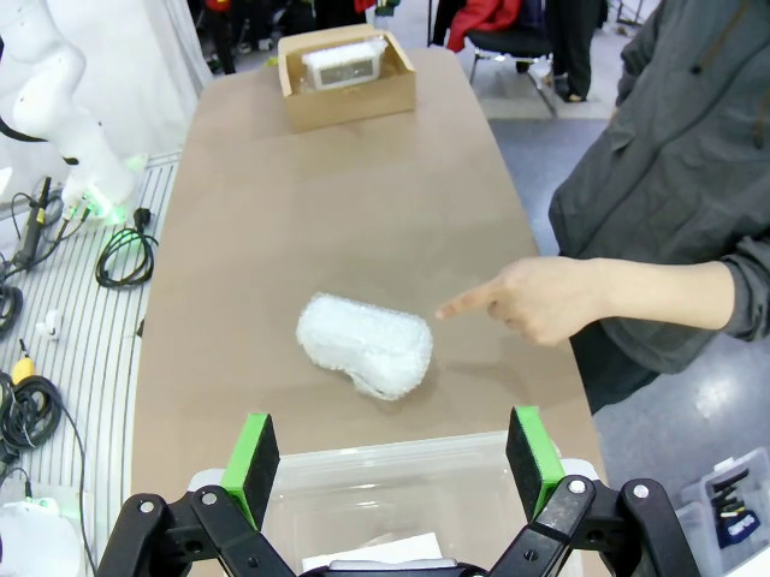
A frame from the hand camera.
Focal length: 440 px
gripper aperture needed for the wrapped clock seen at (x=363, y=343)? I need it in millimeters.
92 mm.
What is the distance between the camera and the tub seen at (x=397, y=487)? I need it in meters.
0.470 m.
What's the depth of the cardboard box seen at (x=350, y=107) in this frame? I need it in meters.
0.761 m.
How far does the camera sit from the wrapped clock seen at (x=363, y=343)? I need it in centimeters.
47.0 cm.
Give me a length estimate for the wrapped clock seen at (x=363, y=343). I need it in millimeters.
154 mm.
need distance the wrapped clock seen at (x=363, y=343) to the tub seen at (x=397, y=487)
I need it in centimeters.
17.2 cm.
